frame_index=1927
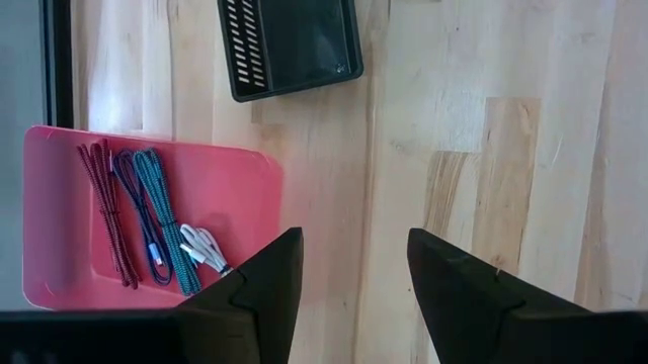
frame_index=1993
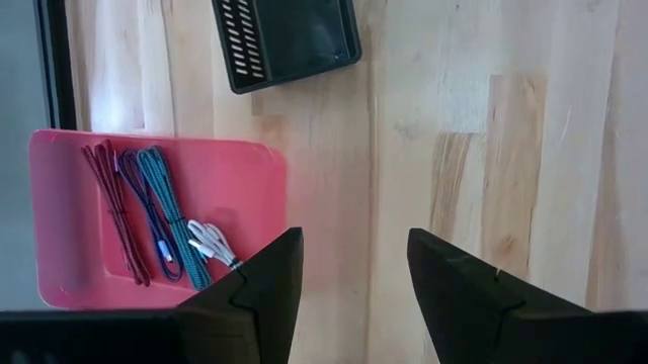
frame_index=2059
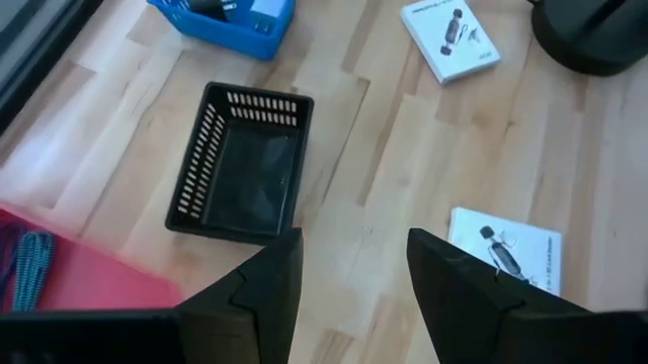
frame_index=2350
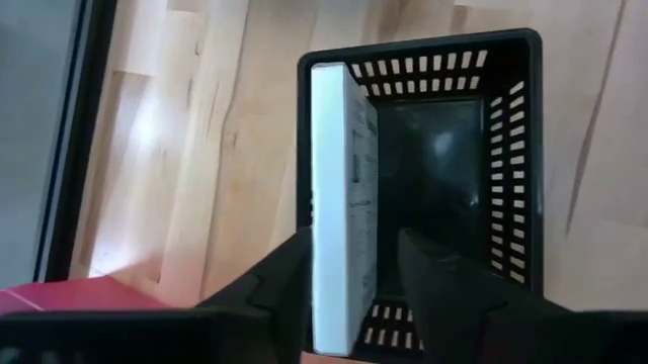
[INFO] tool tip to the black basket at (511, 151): 10.6 centimetres
